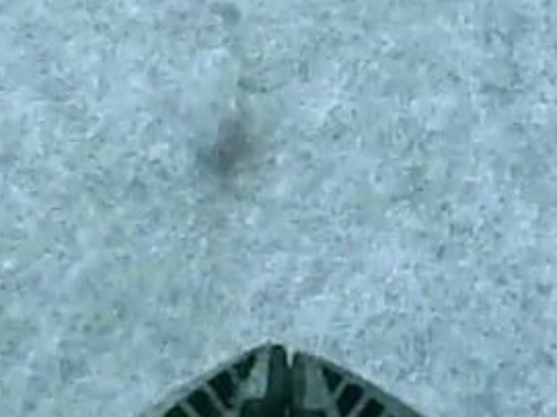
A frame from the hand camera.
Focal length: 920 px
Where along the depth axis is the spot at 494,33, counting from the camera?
20.1 cm
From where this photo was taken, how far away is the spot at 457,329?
17.1 cm
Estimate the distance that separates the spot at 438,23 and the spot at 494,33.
1.3 cm
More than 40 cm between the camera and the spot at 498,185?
no
